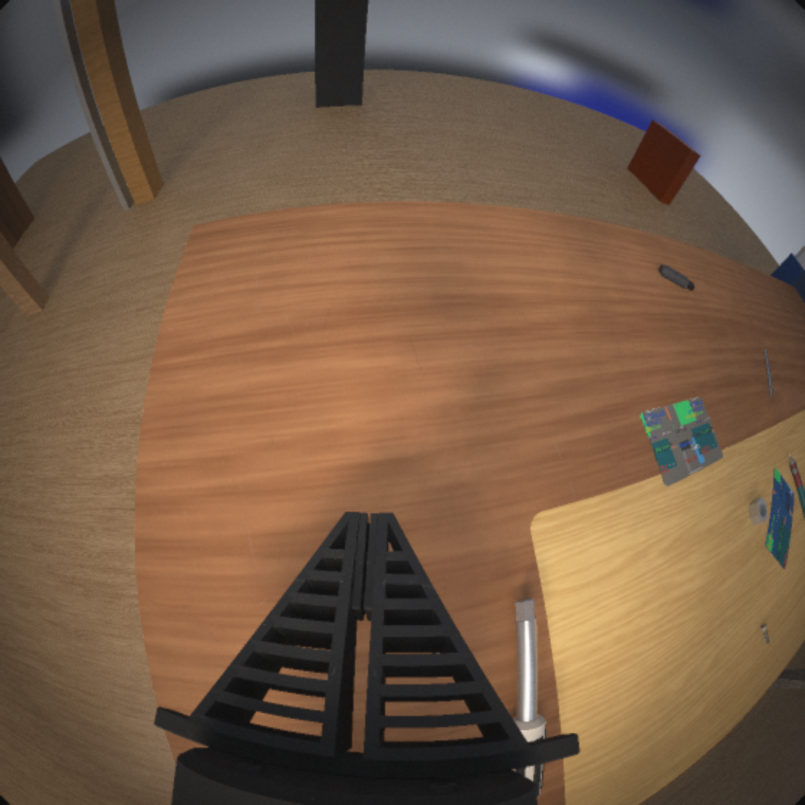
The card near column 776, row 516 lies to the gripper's right.
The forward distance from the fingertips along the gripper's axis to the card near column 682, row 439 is 79 millimetres.
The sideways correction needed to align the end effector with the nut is 292 millimetres to the right.
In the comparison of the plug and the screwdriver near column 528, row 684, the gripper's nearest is the screwdriver.
